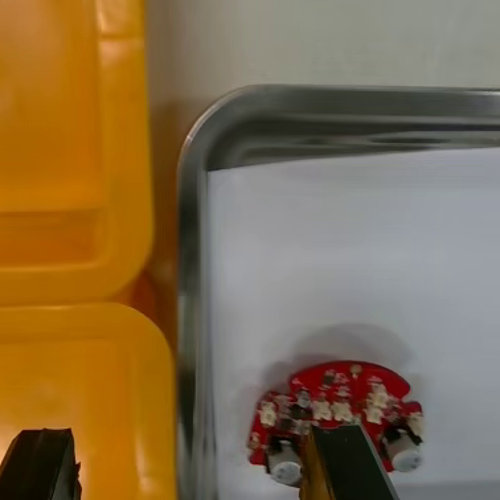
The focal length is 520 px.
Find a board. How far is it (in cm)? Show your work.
Pixel: (341, 404)
Edges: (250, 432), (421, 409)
Span in pixels = sqrt((421 - 250)^2 + (432 - 409)^2) = 173 px
Actual span ≈ 9.1 cm
Depth = focal length * actual span / span in pixels = 520 * 9.1 / 173 = 27.4 cm
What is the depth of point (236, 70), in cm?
24.3
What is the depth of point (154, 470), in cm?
20.8
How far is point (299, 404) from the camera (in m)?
0.26
